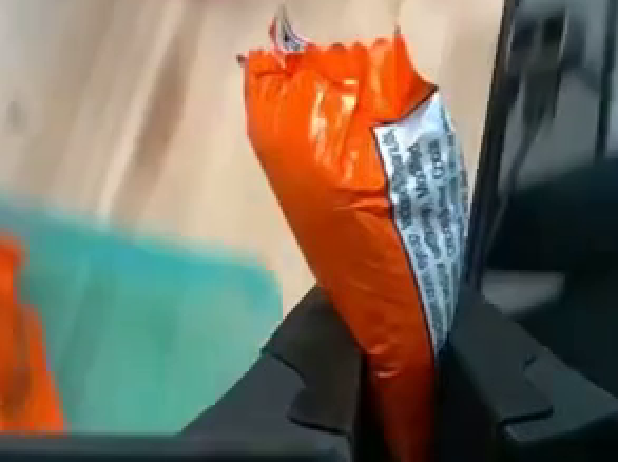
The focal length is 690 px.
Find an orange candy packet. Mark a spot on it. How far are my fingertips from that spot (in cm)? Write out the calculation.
Where the fingertips would meet: at (384, 302), depth ≈ 11.0 cm
Orange candy packet: at (368, 199), depth ≈ 7.1 cm
Forward = object depth - fingertip depth = 7.1 - 11.0 = -3.9 cm
Right of the fingertips ≈ -0.5 cm
Down from the fingertips ≈ -1.7 cm
Straight-line distance = √(forward² + right² + down²) = √((-3.9)² + (-0.5)² + (-1.7)²) = 4.3 cm
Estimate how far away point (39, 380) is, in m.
0.24
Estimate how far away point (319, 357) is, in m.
0.07
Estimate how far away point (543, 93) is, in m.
0.46
